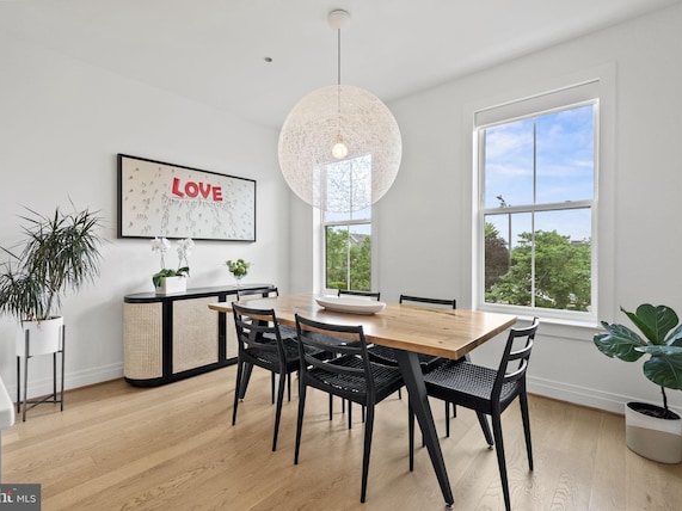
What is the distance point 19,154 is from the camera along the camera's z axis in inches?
104

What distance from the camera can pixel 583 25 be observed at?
2474 millimetres

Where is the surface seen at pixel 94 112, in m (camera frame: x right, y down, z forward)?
(-2.12, -1.23, 3.00)

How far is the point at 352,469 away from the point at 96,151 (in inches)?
127

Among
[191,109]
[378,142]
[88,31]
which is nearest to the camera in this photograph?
[378,142]

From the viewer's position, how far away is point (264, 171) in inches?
172

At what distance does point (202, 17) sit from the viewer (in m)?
2.37

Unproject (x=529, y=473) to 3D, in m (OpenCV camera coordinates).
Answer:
(0.98, 1.14, 1.81)

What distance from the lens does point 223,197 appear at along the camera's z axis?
392 centimetres

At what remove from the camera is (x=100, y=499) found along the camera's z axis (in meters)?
1.62

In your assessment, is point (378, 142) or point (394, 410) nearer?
point (378, 142)

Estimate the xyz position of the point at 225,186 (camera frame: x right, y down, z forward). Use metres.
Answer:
(-1.31, -0.78, 3.93)

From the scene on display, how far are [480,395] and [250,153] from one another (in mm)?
3658

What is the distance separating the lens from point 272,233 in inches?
178

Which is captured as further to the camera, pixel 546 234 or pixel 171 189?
pixel 171 189

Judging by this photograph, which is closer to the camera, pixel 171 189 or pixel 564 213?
pixel 564 213

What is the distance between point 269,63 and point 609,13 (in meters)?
2.51

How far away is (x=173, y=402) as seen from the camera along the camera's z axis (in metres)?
2.66

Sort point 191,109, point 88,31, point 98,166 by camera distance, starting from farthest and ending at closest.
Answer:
1. point 191,109
2. point 98,166
3. point 88,31

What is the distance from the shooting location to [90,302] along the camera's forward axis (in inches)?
118

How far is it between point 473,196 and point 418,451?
7.02ft

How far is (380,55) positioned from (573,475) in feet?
10.1

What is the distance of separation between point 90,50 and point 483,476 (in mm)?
4018
